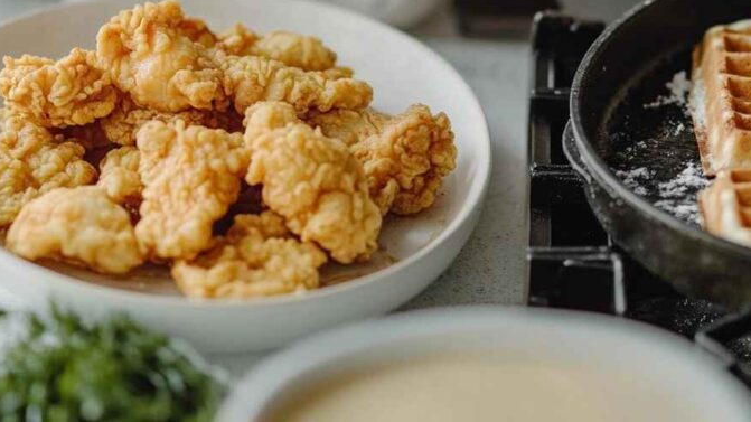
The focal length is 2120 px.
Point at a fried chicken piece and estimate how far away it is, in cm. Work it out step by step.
Position in the image: (311, 183)
Opposite edges: (250, 108), (371, 253)
Apparent span = √((371 - 250)² + (253 - 108)²) = 189 px
Real span ≈ 7.9 cm
Distance = focal length · real span / apparent span = 2120 · 7.9 / 189 = 88.6 cm
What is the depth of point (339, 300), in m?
0.876
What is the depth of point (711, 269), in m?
0.852
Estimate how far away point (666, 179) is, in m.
0.958
